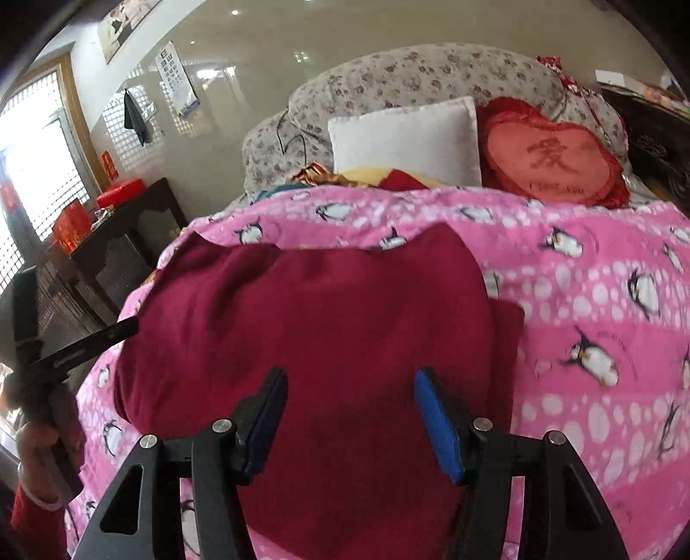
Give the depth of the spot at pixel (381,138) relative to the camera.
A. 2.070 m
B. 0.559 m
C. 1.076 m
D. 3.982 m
B. 0.559 m
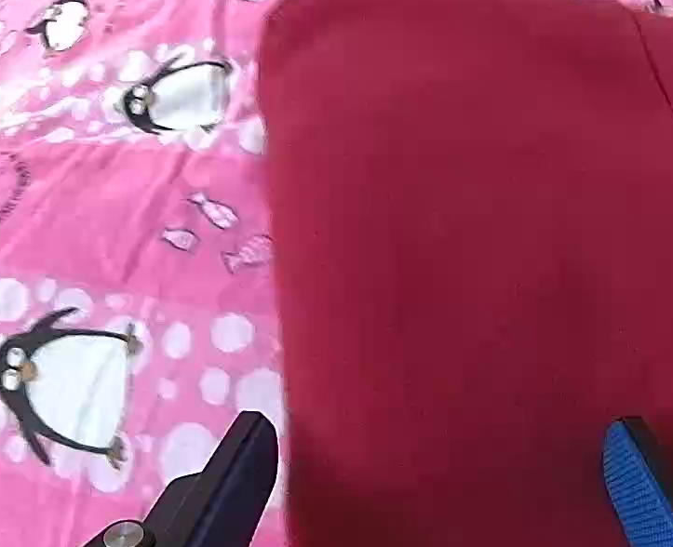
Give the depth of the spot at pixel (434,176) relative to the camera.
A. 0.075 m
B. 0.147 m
B. 0.147 m
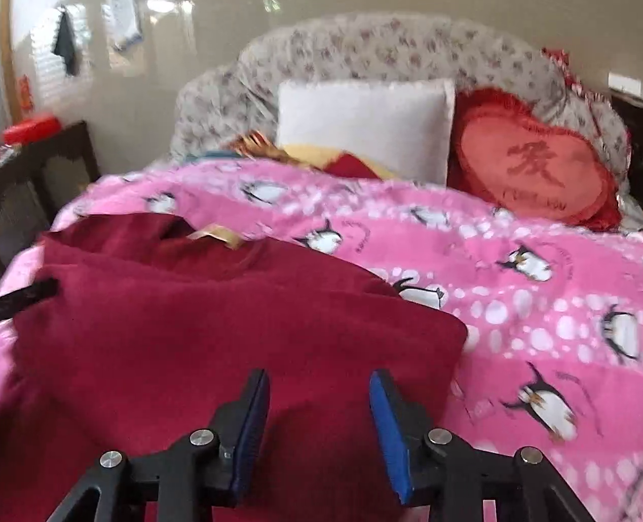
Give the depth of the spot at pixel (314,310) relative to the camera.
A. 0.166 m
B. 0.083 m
A. 0.166 m
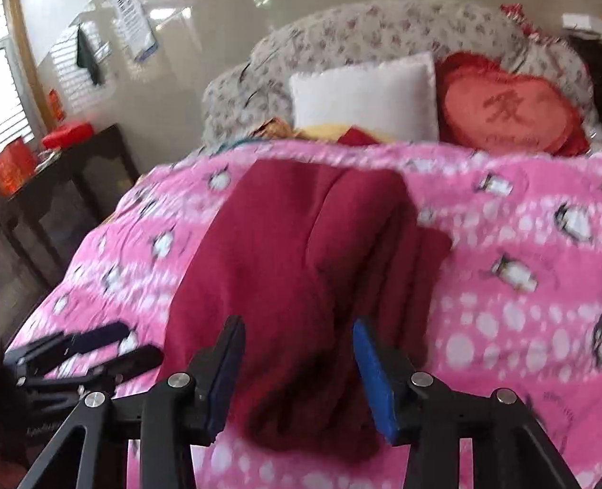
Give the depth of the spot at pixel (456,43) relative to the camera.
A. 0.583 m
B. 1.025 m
A. 0.583 m
